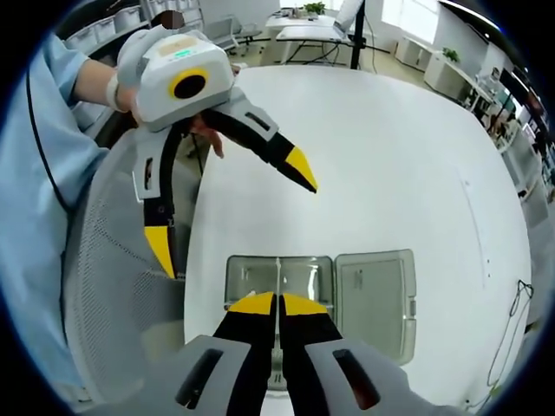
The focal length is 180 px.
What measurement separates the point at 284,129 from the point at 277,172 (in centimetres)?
10.7

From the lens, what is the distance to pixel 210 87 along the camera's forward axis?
0.099 meters

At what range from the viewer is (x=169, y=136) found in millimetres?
123

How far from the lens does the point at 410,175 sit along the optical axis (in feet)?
0.903

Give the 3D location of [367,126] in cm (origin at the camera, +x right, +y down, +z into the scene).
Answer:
(18.9, -18.2, 32.9)

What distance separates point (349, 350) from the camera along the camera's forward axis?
0.049 meters

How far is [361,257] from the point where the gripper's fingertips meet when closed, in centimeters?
11.7

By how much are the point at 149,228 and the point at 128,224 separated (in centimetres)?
12.8

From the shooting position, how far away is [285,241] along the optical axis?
9.59 inches

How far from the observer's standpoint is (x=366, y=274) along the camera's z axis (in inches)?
7.56

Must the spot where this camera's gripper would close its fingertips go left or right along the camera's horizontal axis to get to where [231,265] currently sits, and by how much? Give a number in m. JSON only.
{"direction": "left", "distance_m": 0.057}

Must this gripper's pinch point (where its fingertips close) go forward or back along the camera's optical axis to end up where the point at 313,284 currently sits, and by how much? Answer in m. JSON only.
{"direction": "forward", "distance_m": 0.089}

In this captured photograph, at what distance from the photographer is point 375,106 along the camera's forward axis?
0.365 m

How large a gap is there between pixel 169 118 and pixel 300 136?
0.843ft

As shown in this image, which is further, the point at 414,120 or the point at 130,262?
the point at 414,120

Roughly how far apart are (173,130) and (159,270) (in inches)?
8.35

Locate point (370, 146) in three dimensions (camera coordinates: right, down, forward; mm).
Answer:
(176, -125, 305)

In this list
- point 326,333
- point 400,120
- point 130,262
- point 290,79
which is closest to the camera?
point 326,333

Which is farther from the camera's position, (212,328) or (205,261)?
(205,261)

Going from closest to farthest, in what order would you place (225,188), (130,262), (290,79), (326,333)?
(326,333)
(130,262)
(225,188)
(290,79)

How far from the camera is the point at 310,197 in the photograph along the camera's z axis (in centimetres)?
26.8

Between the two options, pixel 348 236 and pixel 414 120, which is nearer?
pixel 348 236

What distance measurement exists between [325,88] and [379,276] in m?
0.457

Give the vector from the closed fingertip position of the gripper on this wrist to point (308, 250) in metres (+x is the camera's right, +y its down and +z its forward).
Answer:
(0.035, -0.012, 0.111)

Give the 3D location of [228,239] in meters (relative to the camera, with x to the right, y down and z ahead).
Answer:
(-0.070, 0.038, 0.250)

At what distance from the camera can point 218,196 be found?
28.0 centimetres

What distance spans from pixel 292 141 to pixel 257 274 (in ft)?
0.764
